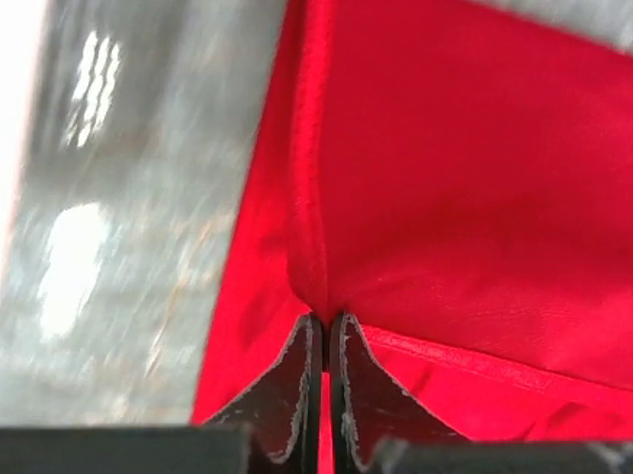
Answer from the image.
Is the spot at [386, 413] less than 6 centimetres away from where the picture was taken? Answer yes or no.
No.
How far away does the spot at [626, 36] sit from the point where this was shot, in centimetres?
21.7 centimetres.
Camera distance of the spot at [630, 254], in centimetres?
23.8 centimetres.
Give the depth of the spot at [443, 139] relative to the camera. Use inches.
8.5 inches.
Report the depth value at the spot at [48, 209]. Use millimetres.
202 millimetres.
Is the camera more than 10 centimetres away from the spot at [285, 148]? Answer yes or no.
Yes.
